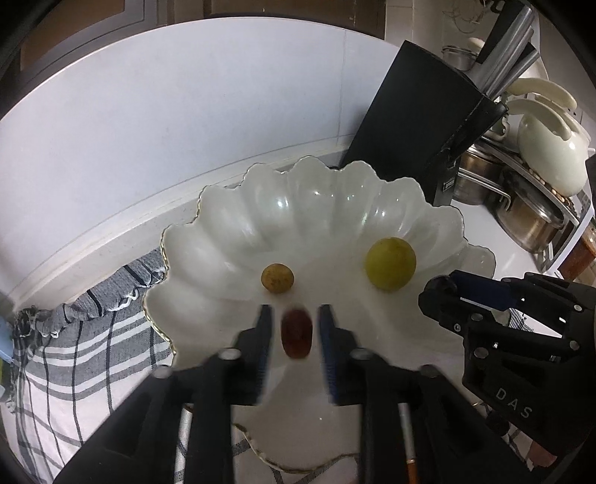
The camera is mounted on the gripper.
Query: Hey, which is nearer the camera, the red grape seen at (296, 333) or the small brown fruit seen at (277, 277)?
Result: red grape
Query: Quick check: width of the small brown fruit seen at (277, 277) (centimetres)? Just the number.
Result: 2.9
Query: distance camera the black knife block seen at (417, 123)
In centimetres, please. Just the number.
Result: 19.7
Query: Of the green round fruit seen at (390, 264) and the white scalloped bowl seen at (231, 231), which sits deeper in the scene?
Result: white scalloped bowl
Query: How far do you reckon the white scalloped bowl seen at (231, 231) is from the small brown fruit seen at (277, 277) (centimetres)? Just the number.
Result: 7.0
